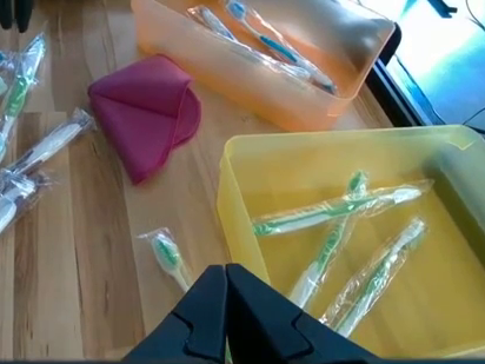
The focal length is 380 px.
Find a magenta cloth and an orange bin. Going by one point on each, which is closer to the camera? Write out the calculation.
Magenta cloth: at (143, 99), depth: about 36.6 cm
Orange bin: at (336, 31), depth: about 48.4 cm
Compare the depths: 36.6 < 48.4
Closer: magenta cloth
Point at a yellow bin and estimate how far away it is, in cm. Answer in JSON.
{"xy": [472, 298], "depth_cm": 32.7}
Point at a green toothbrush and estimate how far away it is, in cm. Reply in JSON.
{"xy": [305, 290], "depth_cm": 29.7}
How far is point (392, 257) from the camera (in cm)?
32.5
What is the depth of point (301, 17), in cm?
49.3
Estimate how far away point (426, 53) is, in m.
2.229
